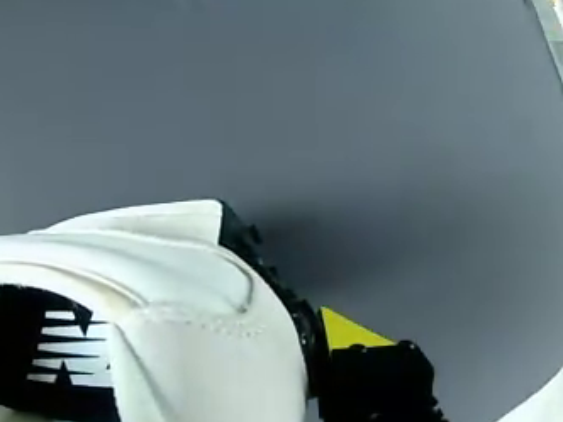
Compute the depth of the point at (178,168) in camera coordinates. About 0.341 meters.
Tell me how far into the scene the point at (43,90) sits, measured from the camera. 0.313 meters, roughly.
I'd like to know which is nearer the camera: the point at (284,226) or the point at (553,104). The point at (284,226).
What's the camera's distance to the point at (402,297)? Around 0.379 meters.
What's the distance from my viewpoint to the point at (472,122)? Looks like 0.402 meters.
How far are the point at (284,226) and the point at (416,88) from each other? Roughly 0.228 meters.
Camera distance of the point at (416,88)? Somewhere near 0.387 meters.
